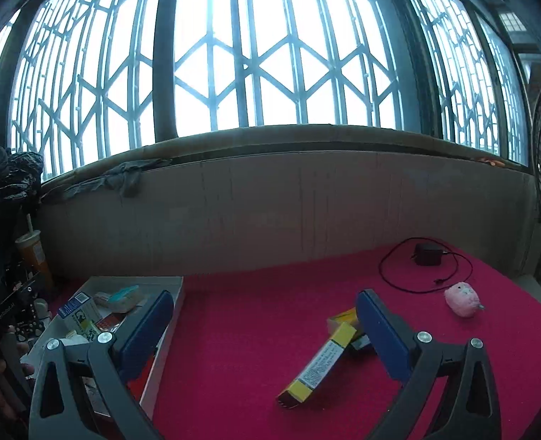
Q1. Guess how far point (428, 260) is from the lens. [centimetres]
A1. 40.8

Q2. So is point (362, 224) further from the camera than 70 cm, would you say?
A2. no

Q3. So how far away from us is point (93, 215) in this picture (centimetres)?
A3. 39.8

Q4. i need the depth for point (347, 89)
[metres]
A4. 0.630

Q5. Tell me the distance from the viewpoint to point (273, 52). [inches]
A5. 22.0

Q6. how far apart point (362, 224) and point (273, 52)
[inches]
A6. 23.3

